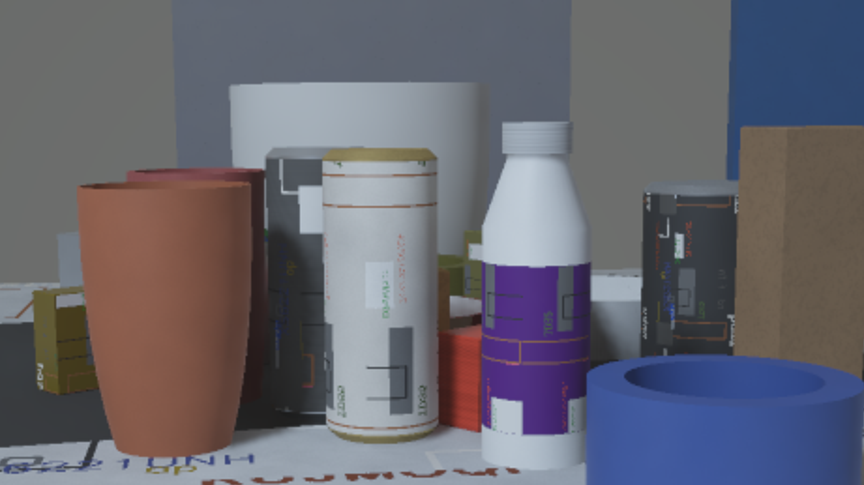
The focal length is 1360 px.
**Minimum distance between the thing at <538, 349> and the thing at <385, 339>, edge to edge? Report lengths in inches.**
1.3 in

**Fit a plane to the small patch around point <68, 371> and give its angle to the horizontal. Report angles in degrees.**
90°

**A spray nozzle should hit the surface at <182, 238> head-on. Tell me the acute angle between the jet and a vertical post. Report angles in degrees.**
89°

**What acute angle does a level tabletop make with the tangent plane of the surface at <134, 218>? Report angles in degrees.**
90°

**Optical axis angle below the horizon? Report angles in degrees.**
5°

